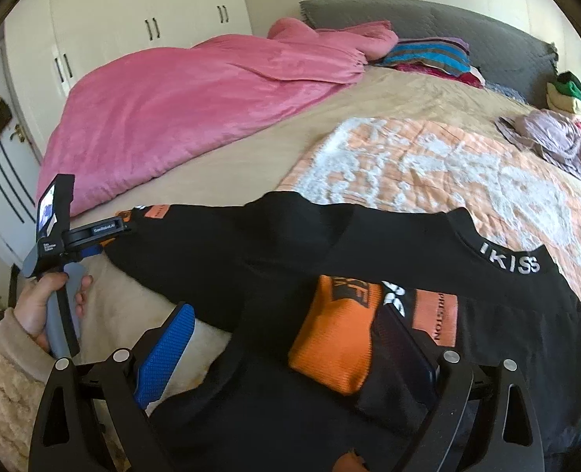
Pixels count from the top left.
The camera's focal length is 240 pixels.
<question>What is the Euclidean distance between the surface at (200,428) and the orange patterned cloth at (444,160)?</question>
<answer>Estimated: 46 centimeters.</answer>
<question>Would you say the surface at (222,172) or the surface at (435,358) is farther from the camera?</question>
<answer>The surface at (222,172), I'd say.</answer>
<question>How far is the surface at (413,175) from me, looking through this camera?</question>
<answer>About 30 centimeters.</answer>
